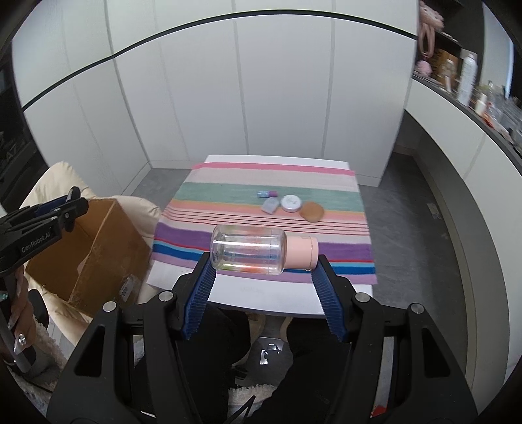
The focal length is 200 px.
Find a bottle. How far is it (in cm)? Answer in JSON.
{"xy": [238, 248], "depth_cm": 11.5}
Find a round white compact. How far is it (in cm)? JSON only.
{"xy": [290, 204], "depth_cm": 54.7}
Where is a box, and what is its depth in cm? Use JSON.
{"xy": [118, 256], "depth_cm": 36.5}
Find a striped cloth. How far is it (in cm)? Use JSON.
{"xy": [216, 193], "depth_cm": 61.2}
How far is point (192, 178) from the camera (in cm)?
66.7
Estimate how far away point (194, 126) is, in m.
1.163
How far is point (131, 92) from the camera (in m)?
0.997
